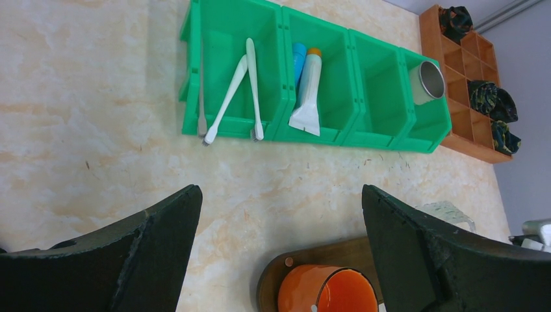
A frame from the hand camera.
If a grayscale depth render shows close things white and distant things black, which would be whiter, the orange plastic mug or the orange cap near column 312, row 51? Answer in JSON. -> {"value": "the orange plastic mug"}
If the photo is revealed on screen with an upward wipe, which of the orange plastic mug or the orange cap near column 312, row 51 shows up first? Answer in JSON. -> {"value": "the orange plastic mug"}
If the arm jogs its gripper a bit to the right in the camera image, does that move it away from or toward the orange cap near column 312, row 51? Answer in JSON. -> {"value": "toward"}
Is the gripper's right side, from the camera's view, the side facing the orange cap near column 312, row 51? Answer in JSON. -> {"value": "yes"}
If someone wrongly assumed the orange plastic mug and the orange cap near column 312, row 51 were equally far from the camera, would they underestimate or overestimate how big the orange cap near column 312, row 51 is compared with the orange plastic mug? Answer in JSON. -> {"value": "underestimate"}
